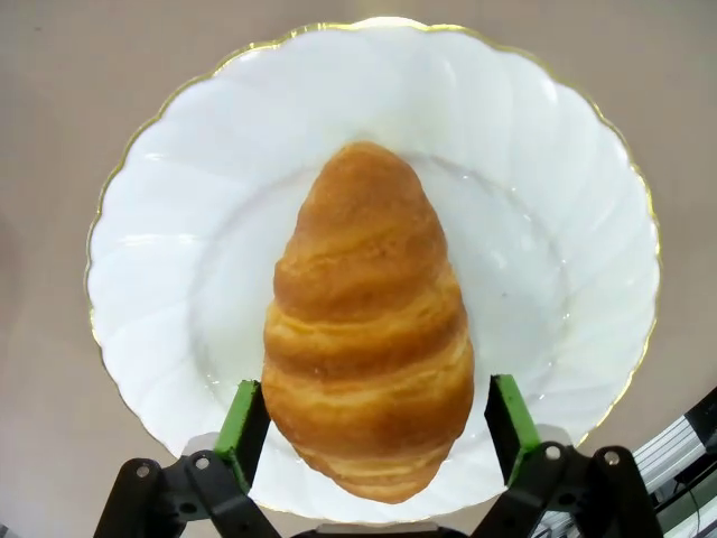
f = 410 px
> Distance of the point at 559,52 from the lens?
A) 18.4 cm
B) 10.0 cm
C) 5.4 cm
B
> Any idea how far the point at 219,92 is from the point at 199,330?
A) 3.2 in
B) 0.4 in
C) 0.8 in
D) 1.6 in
A
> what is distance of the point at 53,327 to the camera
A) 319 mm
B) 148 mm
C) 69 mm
B
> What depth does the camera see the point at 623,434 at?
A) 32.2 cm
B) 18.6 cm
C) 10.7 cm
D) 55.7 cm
B
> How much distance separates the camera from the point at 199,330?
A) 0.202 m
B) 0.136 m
B
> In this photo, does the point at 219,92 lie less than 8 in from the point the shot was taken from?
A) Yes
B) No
A
